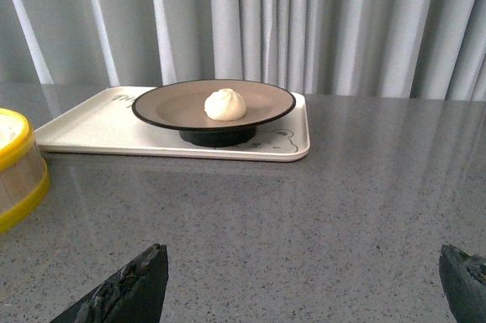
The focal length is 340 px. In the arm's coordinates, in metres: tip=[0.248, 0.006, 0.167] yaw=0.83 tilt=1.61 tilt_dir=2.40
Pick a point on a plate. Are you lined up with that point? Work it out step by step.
Plate: at (168, 106)
Where the gripper would land, going straight down: below the picture
Offset right in the picture ≈ -0.160 m
Offset up in the picture ≈ 0.405 m
Picture right, in the arm's axes = (cos(yaw), sin(yaw)) = (cos(0.83), sin(0.83)) = (0.675, 0.738)
Picture up, in the arm's axes = (-sin(yaw), cos(yaw)) = (-0.738, 0.675)
Move = offset right · picture right + offset up · picture up = -0.160 · (0.675, 0.738) + 0.405 · (-0.738, 0.675) = (-0.407, 0.155) m
Target = tip + move = (0.248, 0.006) + (-0.407, 0.155) = (-0.159, 0.161) m
Distance to move = √((-0.407)² + 0.155²) = 0.436 m
Lined up (within 0.02 m)? 0.436 ≥ 0.02, so no
